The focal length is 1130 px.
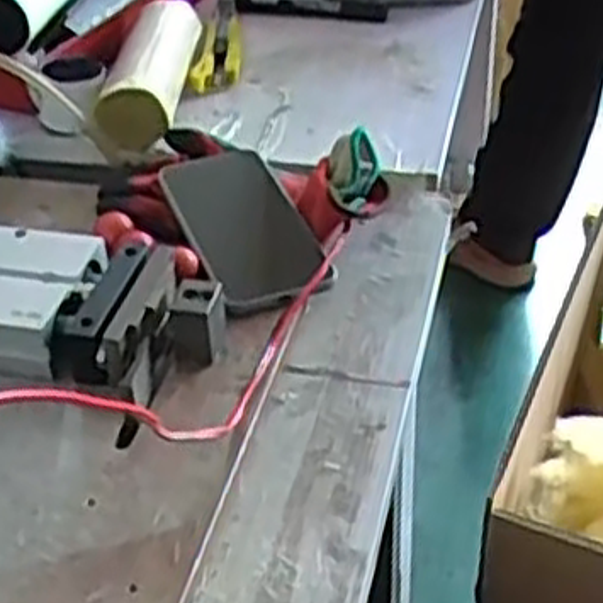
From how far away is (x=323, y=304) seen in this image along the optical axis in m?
0.72

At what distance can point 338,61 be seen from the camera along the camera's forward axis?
99.4cm

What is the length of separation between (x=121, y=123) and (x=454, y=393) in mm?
921

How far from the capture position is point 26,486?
0.60 metres

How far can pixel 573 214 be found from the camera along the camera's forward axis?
82.49 inches

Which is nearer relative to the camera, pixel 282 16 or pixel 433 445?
pixel 282 16

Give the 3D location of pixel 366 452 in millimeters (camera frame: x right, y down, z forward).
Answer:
(36, 84, 627)

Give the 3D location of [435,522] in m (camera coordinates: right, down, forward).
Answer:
(0.173, 0.285, 1.458)

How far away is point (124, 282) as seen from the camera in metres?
0.68

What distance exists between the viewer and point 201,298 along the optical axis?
2.169 ft

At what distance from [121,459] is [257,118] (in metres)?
0.39

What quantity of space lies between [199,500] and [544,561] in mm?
201

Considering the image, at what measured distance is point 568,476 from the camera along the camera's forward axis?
2.390ft

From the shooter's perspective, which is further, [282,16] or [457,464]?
[457,464]

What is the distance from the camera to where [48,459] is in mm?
626

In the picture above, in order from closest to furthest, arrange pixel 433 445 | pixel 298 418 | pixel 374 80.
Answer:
pixel 298 418, pixel 374 80, pixel 433 445

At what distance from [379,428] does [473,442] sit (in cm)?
101.3

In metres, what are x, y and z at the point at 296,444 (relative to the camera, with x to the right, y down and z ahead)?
(-0.003, 0.080, 0.635)

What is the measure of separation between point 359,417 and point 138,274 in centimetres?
16.0

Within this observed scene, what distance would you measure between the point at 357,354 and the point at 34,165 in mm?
340

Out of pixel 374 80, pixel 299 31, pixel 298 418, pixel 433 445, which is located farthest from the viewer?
pixel 433 445

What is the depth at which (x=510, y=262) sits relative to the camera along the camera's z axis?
1.87m

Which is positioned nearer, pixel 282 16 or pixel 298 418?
pixel 298 418
